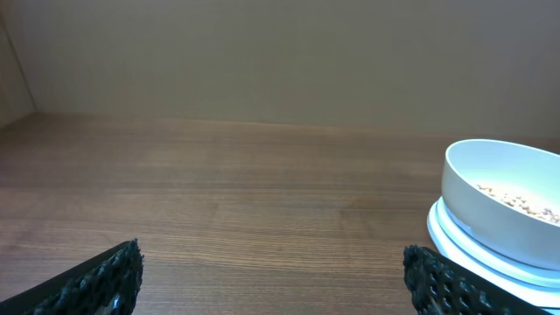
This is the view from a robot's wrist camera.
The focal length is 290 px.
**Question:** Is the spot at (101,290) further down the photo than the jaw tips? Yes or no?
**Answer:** yes

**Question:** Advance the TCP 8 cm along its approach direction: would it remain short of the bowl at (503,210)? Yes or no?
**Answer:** yes

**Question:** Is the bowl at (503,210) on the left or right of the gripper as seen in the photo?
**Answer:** right

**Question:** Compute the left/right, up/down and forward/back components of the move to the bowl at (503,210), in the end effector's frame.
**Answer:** right by 19.2 cm; down by 7.4 cm; forward by 12.7 cm

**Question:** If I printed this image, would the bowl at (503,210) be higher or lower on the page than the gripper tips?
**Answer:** higher

